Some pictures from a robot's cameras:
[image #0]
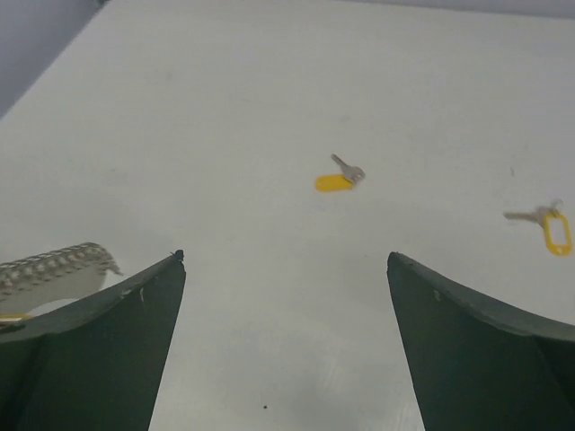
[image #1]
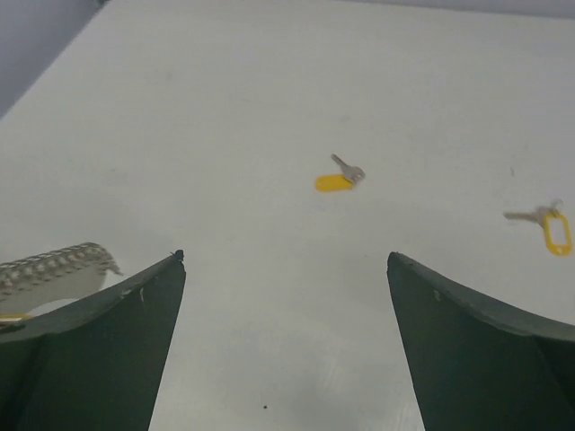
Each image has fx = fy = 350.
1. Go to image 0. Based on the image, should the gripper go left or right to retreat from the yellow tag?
left
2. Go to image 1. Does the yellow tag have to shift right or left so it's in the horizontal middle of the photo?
left
